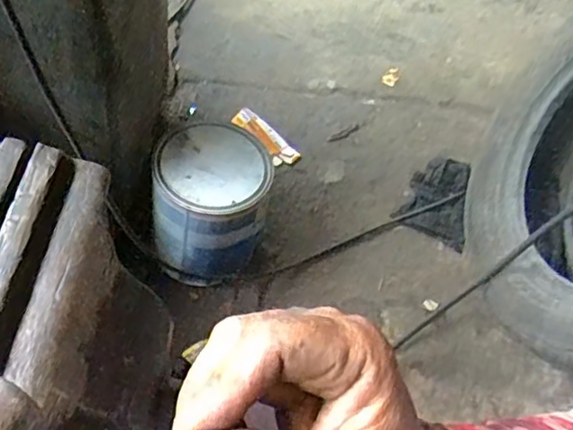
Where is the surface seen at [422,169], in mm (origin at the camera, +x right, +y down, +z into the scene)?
(245, -84, 1138)

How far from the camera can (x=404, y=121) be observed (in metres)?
1.188

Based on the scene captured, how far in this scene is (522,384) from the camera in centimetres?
91.4

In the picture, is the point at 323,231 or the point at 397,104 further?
the point at 397,104

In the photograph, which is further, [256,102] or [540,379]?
[256,102]

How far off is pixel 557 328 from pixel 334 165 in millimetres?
471

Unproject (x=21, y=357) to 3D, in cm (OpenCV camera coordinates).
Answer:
(-13.1, 7.0, 28.4)

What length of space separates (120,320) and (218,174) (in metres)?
0.498

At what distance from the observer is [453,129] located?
1.190 meters

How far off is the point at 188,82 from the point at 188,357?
58.2 centimetres

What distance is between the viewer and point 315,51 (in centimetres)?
127.4

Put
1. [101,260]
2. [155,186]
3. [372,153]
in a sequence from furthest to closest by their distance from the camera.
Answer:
[372,153]
[155,186]
[101,260]

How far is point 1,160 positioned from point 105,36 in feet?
1.016

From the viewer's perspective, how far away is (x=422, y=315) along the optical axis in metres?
0.943

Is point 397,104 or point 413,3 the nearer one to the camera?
point 397,104

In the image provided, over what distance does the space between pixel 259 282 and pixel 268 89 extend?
1.385 feet

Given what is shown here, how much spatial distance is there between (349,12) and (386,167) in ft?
1.473

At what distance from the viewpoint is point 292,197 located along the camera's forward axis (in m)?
1.035

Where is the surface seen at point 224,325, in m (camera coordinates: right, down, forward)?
(-0.025, 0.043, 0.236)

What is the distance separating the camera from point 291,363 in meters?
0.219

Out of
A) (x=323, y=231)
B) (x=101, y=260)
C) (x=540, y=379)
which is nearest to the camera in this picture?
(x=101, y=260)

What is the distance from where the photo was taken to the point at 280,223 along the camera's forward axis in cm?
100.2

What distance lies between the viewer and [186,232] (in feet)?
2.655
